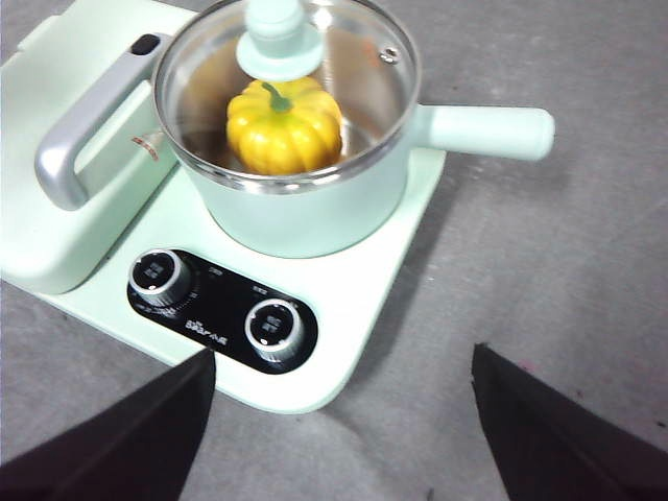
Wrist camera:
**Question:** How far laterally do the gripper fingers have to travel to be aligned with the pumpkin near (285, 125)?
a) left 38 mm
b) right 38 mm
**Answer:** a) left 38 mm

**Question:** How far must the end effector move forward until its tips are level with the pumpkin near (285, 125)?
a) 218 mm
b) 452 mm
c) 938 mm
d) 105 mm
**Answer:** a) 218 mm

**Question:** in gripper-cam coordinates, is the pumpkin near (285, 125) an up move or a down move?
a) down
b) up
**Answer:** b) up

